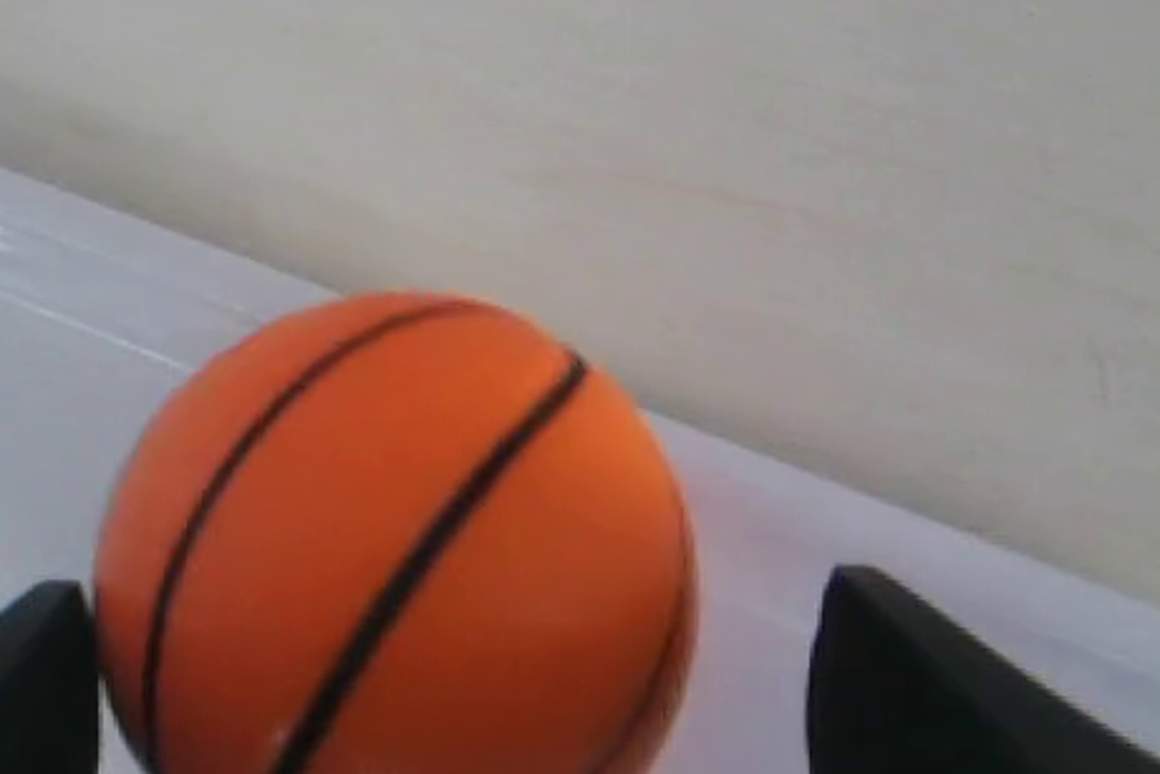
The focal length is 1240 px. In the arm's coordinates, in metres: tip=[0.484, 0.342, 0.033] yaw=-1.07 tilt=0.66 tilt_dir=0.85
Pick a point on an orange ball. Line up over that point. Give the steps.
Orange ball: pixel (402, 601)
Spot straight below the gripper: (452, 665)
Error right in the picture ≈ 0.003 m
Error up in the picture ≈ 0.004 m
Picture right, in the arm's axes = (cos(yaw), sin(yaw)) = (cos(-1.07), sin(-1.07)) = (0.480, -0.877)
Picture up, in the arm's axes = (-sin(yaw), cos(yaw)) = (0.877, 0.480)
Move = error right × picture right + error up × picture up = 0.003 × (0.480, -0.877) + 0.004 × (0.877, 0.480) = (0.005, -0.001) m
Target = tip + move = (0.484, 0.342) + (0.005, -0.001) = (0.489, 0.341) m
Length of the move = √(0.005² + (-0.001)²) = 0.005 m
Lined up before moving (within 0.02 m)? 0.005 < 0.02, so yes
